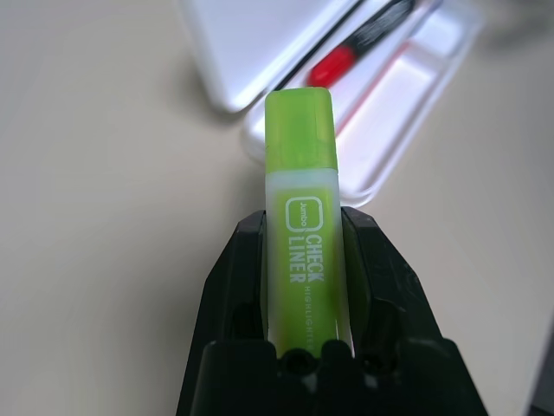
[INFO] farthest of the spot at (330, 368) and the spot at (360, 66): spot at (360, 66)
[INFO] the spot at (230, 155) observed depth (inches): 8.0
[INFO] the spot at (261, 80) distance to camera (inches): 8.2
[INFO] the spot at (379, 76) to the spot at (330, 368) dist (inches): 8.7
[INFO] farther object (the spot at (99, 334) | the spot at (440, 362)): spot at (99, 334)
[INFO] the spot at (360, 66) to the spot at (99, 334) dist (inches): 8.9
